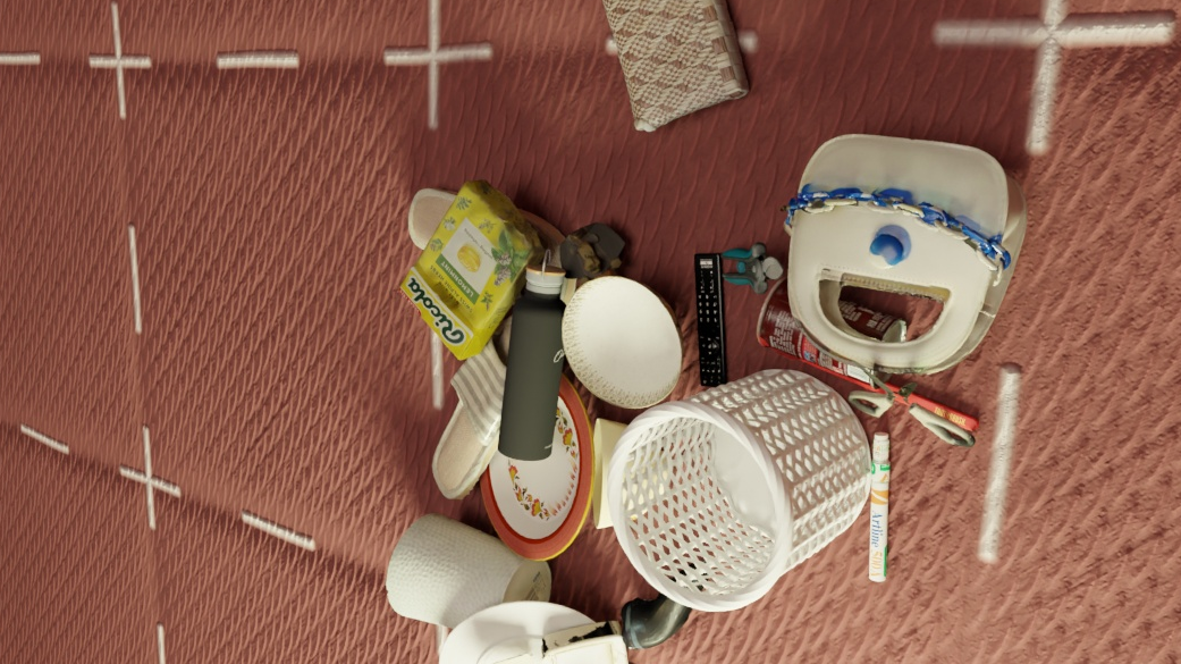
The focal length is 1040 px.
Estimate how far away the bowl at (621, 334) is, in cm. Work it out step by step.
Edges: (621, 276), (621, 408)
Real size ~ 14.0 cm
Size in pixels = 408 - 276 = 132 px
Depth = focal length * real size / size in pixels = 1040 * 14.0 / 132 = 110.3 cm
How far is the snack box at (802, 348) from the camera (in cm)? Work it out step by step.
Edges: (766, 293), (884, 332)
Real size ~ 11.6 cm
Size in pixels = sqrt((884 - 766)**2 + (332 - 293)**2) = 124 px
Depth = focal length * real size / size in pixels = 1040 * 11.6 / 124 = 97.3 cm
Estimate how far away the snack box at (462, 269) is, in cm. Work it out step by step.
Edges: (512, 201), (428, 326)
Real size ~ 17.0 cm
Size in pixels = sqrt((512 - 428)**2 + (326 - 201)**2) = 151 px
Depth = focal length * real size / size in pixels = 1040 * 17.0 / 151 = 117.1 cm
